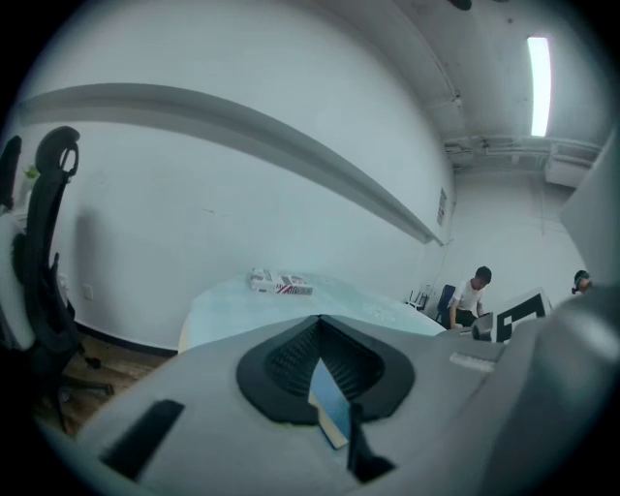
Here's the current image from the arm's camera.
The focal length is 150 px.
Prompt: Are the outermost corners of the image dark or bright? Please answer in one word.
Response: Dark

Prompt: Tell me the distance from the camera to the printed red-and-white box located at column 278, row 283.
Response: The printed red-and-white box located at column 278, row 283 sits about 56.8 cm away.

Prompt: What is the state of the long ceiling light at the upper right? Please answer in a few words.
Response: Switched on

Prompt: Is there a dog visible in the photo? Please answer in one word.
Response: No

